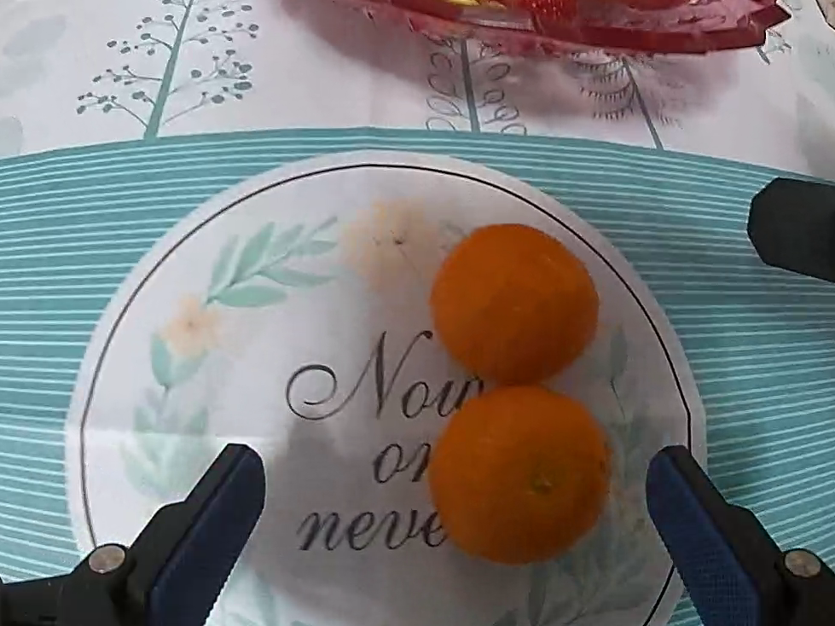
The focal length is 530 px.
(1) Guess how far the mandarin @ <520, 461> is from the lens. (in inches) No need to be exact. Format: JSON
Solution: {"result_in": 4}
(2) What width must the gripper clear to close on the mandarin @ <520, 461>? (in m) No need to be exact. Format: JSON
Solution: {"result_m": 0.04}
